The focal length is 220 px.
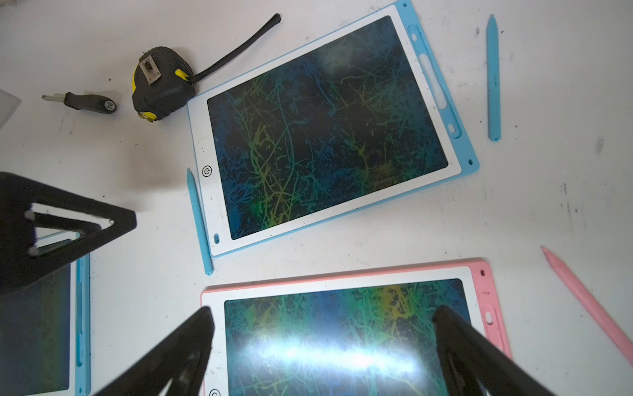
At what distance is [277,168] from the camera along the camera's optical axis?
0.242 m

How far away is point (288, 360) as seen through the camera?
0.210 metres

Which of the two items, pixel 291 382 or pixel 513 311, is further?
pixel 291 382

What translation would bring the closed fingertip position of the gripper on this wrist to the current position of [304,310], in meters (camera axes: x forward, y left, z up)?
(0.119, 0.014, -0.052)

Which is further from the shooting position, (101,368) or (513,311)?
(101,368)

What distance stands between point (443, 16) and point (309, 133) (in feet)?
0.582

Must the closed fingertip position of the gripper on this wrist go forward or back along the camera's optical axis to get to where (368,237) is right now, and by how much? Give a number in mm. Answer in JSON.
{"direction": "forward", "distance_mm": 118}

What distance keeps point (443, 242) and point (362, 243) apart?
0.071 m

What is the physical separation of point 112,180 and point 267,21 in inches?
10.96

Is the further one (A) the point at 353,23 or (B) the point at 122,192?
(B) the point at 122,192

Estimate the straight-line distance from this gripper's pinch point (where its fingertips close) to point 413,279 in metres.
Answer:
0.134

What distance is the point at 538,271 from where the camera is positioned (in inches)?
7.07

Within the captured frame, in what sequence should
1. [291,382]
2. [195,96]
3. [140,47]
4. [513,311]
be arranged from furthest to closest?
[140,47] > [195,96] > [291,382] > [513,311]

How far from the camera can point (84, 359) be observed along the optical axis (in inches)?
10.16

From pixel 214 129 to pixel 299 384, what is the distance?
0.880 feet

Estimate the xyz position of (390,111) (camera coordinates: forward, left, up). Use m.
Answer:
(0.225, -0.073, 0.080)

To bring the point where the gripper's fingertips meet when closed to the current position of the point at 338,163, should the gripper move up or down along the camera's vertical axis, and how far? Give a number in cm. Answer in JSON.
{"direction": "up", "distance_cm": 8.1}

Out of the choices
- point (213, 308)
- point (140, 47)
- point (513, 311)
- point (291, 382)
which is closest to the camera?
point (513, 311)

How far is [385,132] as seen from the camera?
8.78 inches

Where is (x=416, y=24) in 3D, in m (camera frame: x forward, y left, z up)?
(0.232, -0.102, 0.167)

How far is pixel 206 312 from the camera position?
0.093 metres

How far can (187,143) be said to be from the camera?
0.907 ft

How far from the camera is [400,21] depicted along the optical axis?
0.778 ft

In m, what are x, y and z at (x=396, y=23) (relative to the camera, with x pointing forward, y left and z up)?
(0.237, -0.084, 0.172)

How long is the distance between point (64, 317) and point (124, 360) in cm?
10.2

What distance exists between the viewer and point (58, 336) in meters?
0.271

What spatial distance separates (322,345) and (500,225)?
0.187m
